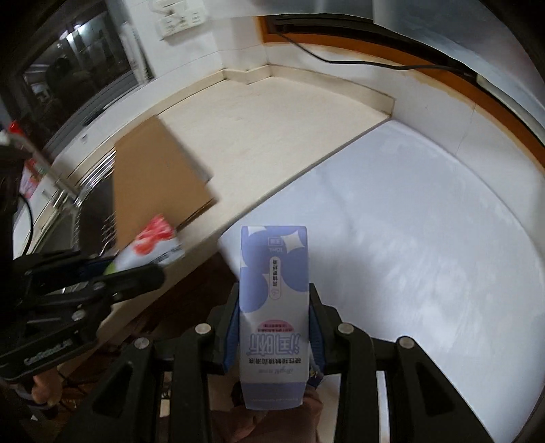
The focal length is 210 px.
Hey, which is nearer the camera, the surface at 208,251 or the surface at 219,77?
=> the surface at 208,251
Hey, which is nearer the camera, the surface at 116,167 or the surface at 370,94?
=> the surface at 370,94
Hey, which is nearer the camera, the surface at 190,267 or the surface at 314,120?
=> the surface at 190,267
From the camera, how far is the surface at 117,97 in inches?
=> 17 inches
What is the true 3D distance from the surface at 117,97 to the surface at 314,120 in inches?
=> 25 inches
